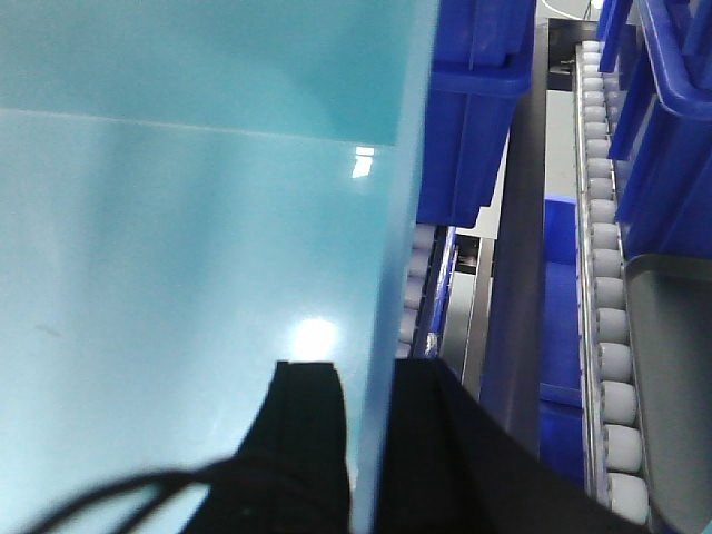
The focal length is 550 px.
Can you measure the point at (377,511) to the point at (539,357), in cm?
Approx. 36.8 cm.
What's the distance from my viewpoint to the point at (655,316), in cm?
Approx. 46.1 cm.
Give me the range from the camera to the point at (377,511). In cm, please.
Approx. 7.7 cm.
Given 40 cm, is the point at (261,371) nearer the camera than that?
Yes.
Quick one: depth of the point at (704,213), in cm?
Approx. 46.0 cm.
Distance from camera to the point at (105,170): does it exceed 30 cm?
No.
